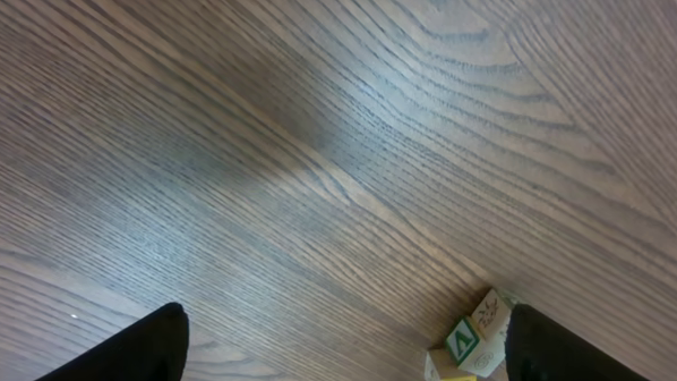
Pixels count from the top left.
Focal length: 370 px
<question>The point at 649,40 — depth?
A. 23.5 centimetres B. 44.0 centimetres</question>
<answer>A</answer>
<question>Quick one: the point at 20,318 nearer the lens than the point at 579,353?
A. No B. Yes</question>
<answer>A</answer>
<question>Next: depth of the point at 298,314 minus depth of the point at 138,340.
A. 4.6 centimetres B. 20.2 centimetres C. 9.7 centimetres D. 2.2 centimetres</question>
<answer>B</answer>
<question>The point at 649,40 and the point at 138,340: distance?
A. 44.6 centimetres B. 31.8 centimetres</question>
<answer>B</answer>
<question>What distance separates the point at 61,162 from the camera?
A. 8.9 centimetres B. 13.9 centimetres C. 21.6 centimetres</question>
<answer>C</answer>
